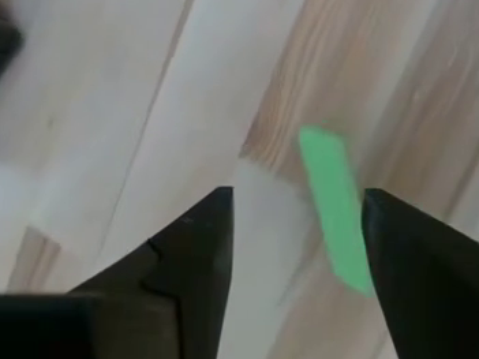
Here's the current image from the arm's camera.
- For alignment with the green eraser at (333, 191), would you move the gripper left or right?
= right
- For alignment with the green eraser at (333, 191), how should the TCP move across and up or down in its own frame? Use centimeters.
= 1.7 to the right, 2.2 down
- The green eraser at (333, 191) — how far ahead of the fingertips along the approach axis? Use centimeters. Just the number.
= 4.8
